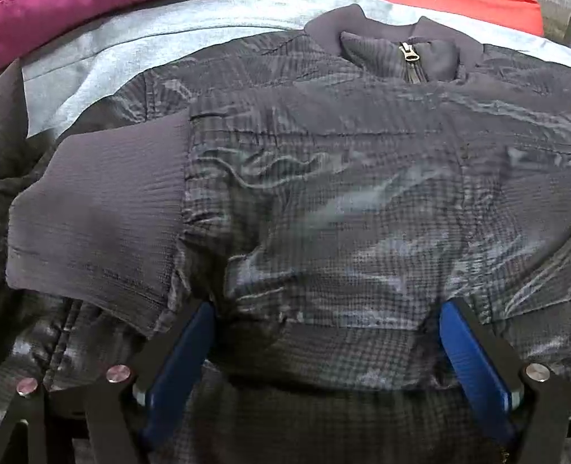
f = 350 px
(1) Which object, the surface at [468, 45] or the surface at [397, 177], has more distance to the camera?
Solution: surface at [468, 45]
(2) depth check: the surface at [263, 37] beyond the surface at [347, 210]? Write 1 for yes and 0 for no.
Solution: 1
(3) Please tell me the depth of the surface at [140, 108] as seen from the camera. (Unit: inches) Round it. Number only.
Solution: 8
